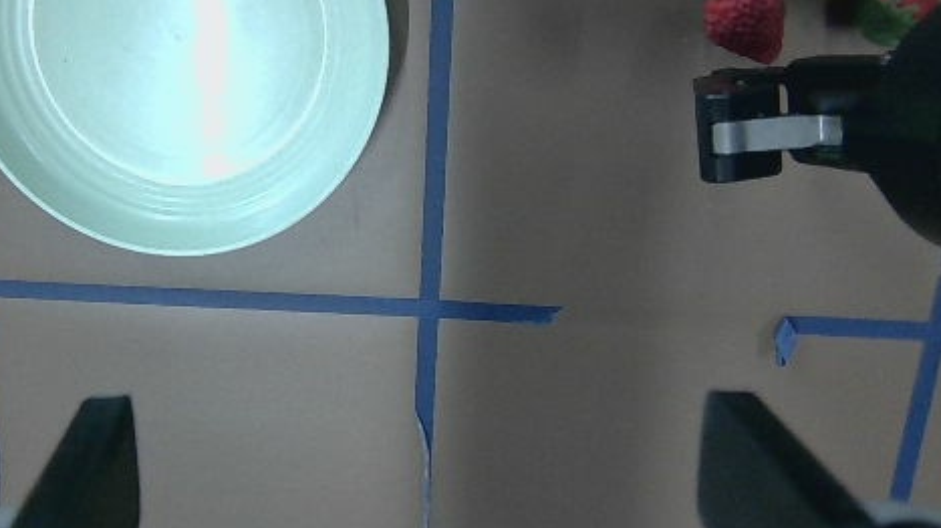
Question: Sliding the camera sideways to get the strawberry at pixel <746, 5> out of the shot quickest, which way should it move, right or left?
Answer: left

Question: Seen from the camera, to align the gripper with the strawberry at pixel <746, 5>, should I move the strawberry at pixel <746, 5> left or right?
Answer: left

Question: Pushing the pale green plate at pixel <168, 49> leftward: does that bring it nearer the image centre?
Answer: no

